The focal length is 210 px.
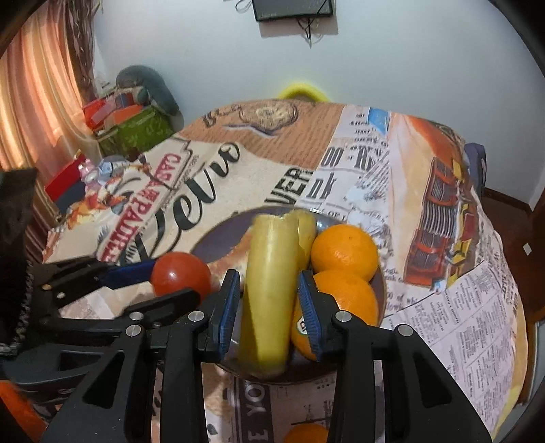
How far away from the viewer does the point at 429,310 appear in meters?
0.143

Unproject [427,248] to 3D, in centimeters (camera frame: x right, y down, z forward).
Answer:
(18.1, 2.6, 18.6)

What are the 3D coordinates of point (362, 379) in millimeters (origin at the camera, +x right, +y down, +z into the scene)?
(29, 46, 45)

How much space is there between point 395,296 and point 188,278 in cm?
17.9

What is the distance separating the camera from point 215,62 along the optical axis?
3.179 ft

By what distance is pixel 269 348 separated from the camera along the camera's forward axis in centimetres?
10.7

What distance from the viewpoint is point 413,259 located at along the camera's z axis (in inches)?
7.25

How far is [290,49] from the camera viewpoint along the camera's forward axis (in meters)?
0.819

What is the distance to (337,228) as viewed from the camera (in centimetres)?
18.0

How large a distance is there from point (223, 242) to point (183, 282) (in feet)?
0.306

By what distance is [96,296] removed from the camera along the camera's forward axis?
0.644 ft

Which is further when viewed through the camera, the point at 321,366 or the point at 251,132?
the point at 251,132

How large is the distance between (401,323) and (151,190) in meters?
0.389

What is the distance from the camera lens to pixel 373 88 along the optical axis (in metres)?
0.833

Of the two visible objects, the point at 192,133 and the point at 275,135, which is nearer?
the point at 275,135

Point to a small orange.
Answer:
(306, 433)

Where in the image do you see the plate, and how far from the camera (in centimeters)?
(218, 234), 22.7 centimeters

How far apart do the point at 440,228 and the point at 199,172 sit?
1.165ft

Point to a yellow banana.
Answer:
(268, 272)

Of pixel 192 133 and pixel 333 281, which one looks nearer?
pixel 333 281
